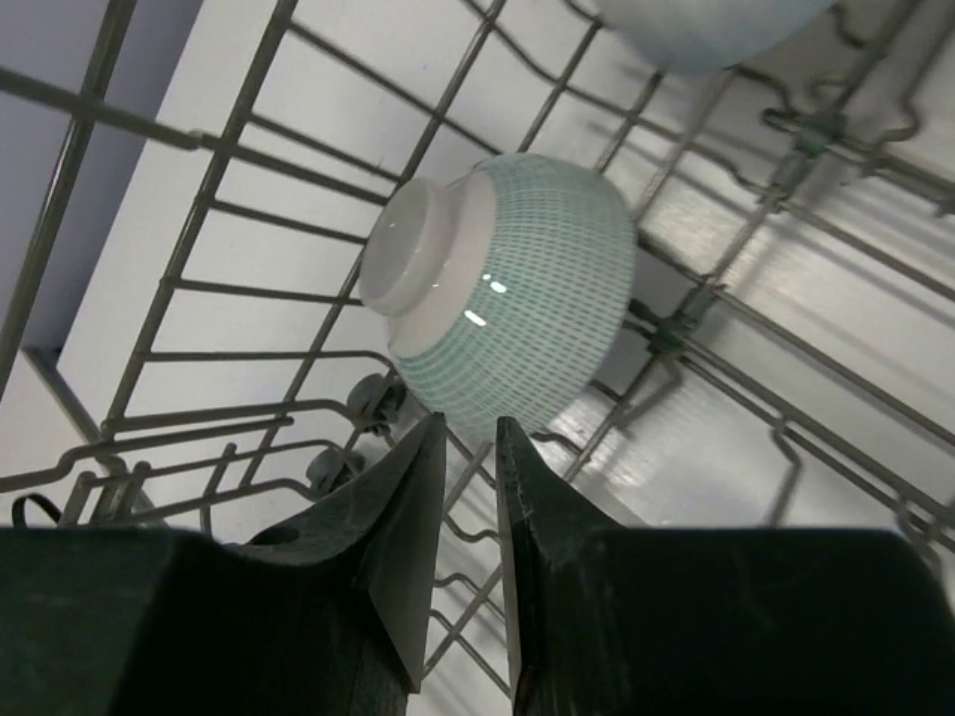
i need the depth for the fine green grid
(a) 6.2 centimeters
(b) 8.8 centimeters
(c) 17.8 centimeters
(d) 12.5 centimeters
(c) 17.8 centimeters
Quick check: width of the fine green grid?
(a) 8.7 centimeters
(b) 5.8 centimeters
(a) 8.7 centimeters
